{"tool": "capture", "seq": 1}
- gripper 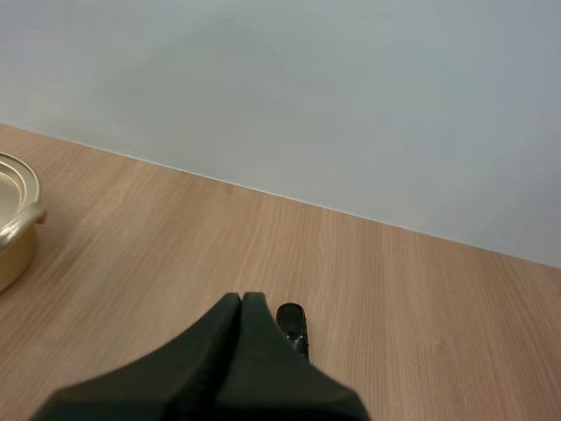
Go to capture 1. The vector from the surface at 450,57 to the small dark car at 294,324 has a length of 29.1 centimeters.
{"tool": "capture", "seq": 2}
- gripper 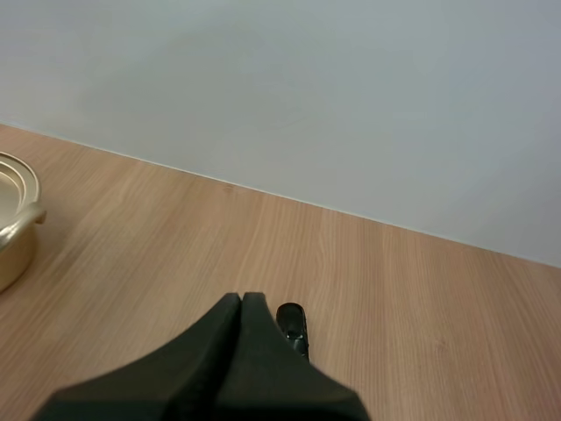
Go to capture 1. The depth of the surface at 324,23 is 32.0 centimeters.
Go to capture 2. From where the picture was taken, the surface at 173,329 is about 31.0 centimeters away.
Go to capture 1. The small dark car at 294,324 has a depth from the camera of 31.5 centimeters.
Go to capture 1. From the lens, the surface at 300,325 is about 31.4 centimeters away.
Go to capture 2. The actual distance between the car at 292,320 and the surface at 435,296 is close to 18.5 centimeters.
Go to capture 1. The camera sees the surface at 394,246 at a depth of 44.2 centimeters.
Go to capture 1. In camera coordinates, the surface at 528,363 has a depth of 35.1 centimeters.
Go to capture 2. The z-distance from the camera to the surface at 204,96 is 39.5 centimeters.
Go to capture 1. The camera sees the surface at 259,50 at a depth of 34.8 centimeters.
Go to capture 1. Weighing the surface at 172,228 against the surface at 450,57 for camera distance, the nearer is the surface at 450,57.
